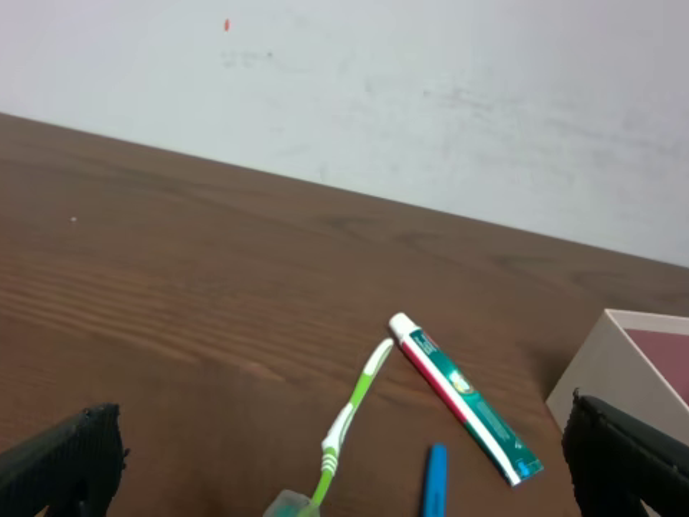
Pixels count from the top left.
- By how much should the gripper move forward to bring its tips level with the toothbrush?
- 13.0 cm
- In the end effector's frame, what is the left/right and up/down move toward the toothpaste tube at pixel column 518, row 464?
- Right by 11.5 cm, then down by 17.0 cm
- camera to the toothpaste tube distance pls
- 29.0 cm
